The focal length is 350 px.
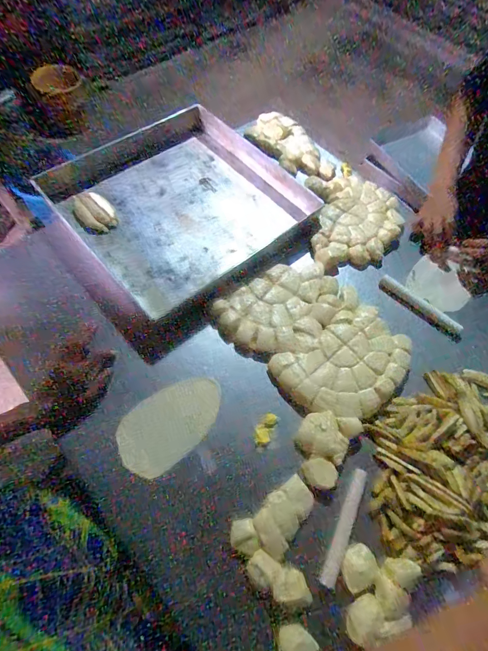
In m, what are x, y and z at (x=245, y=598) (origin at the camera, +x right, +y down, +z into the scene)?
(0.003, 0.370, 0.476)

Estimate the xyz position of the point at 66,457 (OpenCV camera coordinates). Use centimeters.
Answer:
(-27.5, 20.5, 55.9)

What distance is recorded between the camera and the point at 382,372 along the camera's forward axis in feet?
2.043

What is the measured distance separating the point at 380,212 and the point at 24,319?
745 mm

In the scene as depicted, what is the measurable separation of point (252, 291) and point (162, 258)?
209 mm

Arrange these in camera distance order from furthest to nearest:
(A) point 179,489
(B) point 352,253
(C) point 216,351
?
(B) point 352,253
(C) point 216,351
(A) point 179,489

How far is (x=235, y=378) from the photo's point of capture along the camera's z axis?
641 millimetres

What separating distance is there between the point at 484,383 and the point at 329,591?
0.446 meters

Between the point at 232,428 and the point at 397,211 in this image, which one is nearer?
the point at 232,428

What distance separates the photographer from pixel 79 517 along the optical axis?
0.510 meters

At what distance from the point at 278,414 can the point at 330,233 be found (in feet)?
1.351

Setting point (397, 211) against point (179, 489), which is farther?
point (397, 211)

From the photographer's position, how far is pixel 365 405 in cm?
60.6

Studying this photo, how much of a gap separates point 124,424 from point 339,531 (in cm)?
38.4

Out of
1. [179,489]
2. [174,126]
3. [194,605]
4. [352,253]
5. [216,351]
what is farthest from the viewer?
[174,126]

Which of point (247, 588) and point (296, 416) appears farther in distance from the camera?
point (296, 416)

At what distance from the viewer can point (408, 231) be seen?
0.780 meters

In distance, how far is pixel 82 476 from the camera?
1.800 feet

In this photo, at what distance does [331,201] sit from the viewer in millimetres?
809

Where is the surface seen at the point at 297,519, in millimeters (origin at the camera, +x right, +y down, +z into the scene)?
(82, 293, 532)

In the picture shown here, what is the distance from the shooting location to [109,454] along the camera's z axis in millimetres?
577

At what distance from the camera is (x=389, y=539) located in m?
0.520

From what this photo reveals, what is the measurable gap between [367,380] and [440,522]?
232mm
